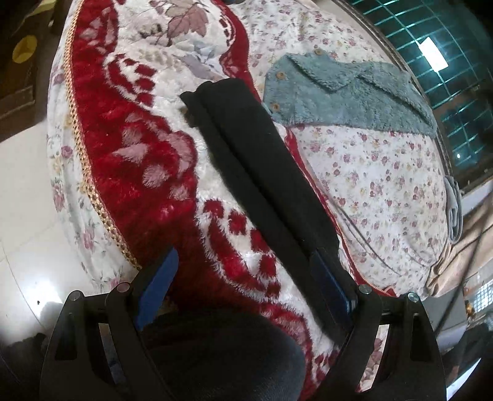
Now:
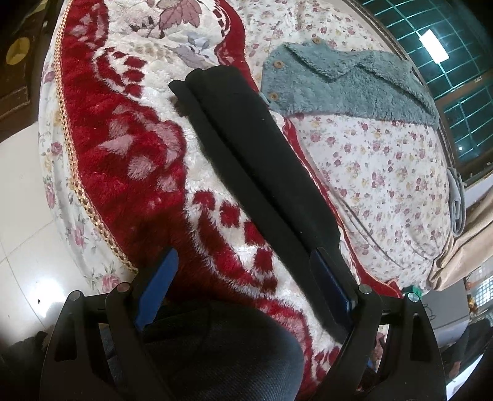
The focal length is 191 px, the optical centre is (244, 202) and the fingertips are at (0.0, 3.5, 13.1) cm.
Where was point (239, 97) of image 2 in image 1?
[247, 110]
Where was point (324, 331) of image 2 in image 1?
[323, 334]
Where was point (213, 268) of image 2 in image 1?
[221, 272]
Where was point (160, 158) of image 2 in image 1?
[174, 167]
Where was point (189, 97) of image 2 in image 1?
[199, 109]
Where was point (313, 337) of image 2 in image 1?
[313, 340]
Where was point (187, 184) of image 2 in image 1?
[198, 193]
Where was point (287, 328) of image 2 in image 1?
[289, 331]
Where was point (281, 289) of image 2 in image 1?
[284, 293]
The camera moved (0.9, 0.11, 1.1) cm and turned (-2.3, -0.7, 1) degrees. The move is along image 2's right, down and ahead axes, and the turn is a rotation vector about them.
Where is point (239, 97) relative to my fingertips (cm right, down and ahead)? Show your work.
Same point in image 1: (247, 110)
Lens distortion: too large to triangulate
Depth: about 18.1 cm
Right of the camera: about -0.5 cm
Down from the camera: about -11.1 cm
Offset = (right, down, depth) - fingertips = (-0.5, -11.1, 18.1) - (0.0, 3.5, 13.1) = (-0.5, -14.6, 5.0) cm
Is that point where the fingertips would close? no
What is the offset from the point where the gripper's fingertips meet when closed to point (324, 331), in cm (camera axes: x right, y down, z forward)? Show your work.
Same point in image 1: (323, 334)
Lens distortion: too large to triangulate
Depth: about 21.3 cm
Right of the camera: about 11.7 cm
Down from the camera: about 18.8 cm
Offset = (right, down, depth) - fingertips = (11.7, 18.8, 21.3) - (0.0, 3.5, 13.1) = (11.7, 15.3, 8.2) cm
Is that point where the fingertips would close? no
